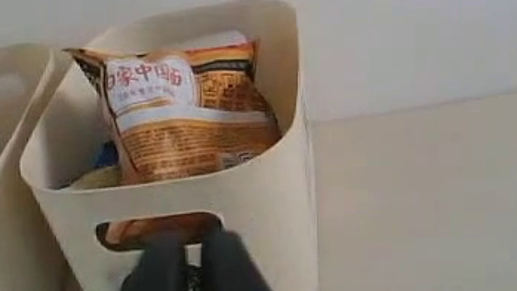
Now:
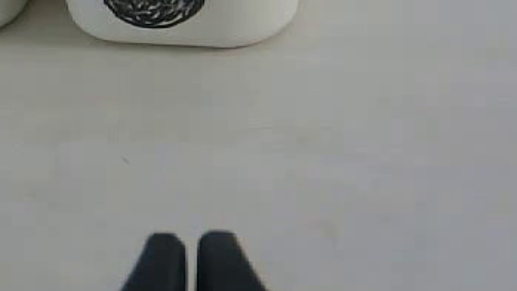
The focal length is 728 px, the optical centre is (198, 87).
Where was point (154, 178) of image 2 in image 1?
out of view
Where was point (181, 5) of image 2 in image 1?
out of view
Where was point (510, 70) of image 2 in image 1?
out of view
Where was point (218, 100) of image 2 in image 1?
out of view
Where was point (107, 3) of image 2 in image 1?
out of view
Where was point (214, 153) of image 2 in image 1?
out of view
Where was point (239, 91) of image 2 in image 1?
out of view
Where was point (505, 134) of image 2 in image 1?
out of view
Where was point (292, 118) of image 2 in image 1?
out of view
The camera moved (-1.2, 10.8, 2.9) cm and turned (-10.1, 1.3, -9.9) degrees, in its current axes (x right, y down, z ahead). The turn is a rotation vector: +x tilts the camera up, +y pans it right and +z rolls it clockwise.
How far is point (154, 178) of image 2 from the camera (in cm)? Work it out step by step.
Match in image 1: out of view, so can't triangulate
Depth ≈ 38.2 cm
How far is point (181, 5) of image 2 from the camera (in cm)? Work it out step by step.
Match in image 1: out of view, so can't triangulate
Depth ≈ 45.1 cm
